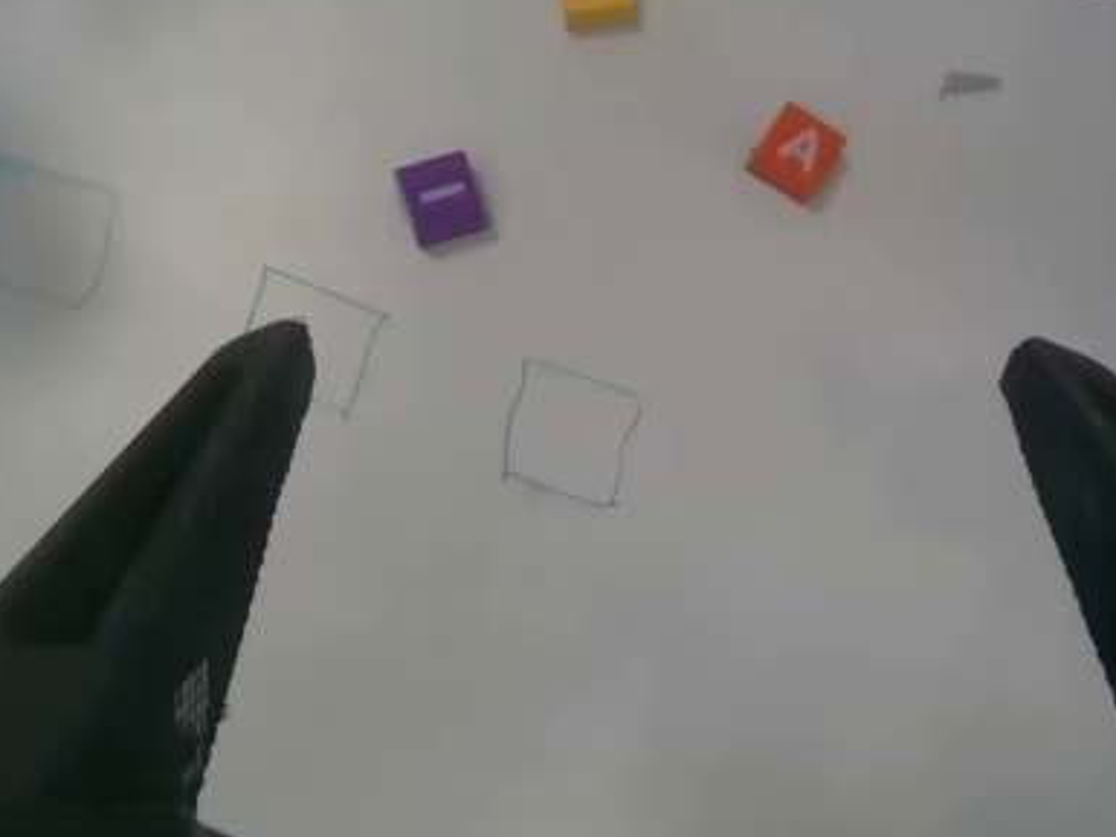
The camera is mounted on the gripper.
**Ignore everything else; how wide is the block at (795, 160) (centimeters)? Round it.**
3 cm, roughly.

